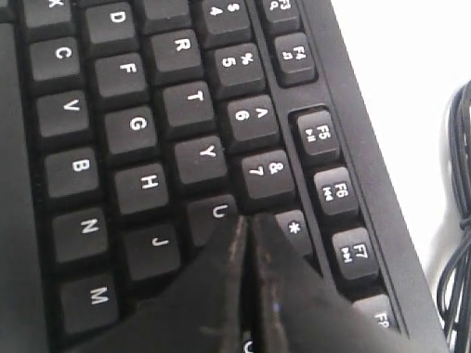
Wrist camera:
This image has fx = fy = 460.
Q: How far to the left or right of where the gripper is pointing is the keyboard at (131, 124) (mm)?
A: Left by 36 millimetres
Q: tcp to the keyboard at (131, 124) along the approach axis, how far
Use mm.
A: 36 millimetres
